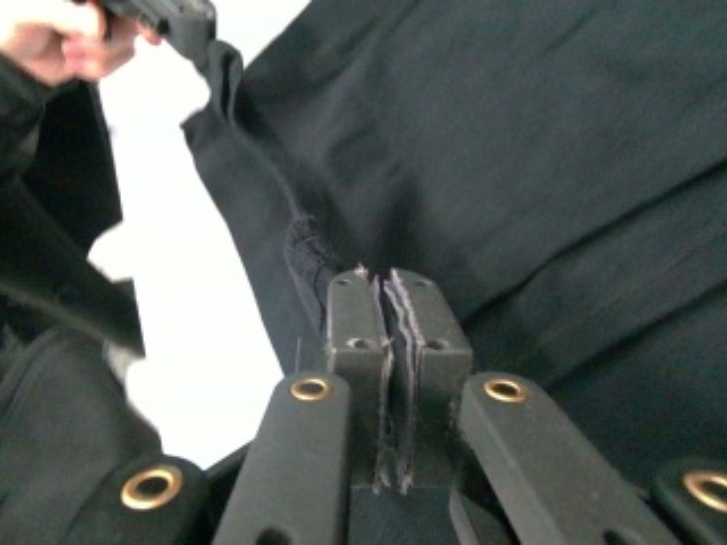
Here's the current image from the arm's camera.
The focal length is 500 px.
| depth reading for the spot at pixel (x=323, y=228) | 20 cm |
| dist the spot at pixel (x=37, y=85) to the spot at pixel (x=703, y=269) | 37 cm |
| greater camera distance (the spot at pixel (x=212, y=219), the spot at pixel (x=703, y=269)) | the spot at pixel (x=212, y=219) |
| Euclidean the spot at pixel (x=480, y=434)–the spot at pixel (x=212, y=219) | 22 cm |
| distance from camera to the spot at pixel (x=37, y=85) | 31 cm |
| closer: the spot at pixel (x=26, y=200) or the spot at pixel (x=480, y=434) | the spot at pixel (x=480, y=434) |
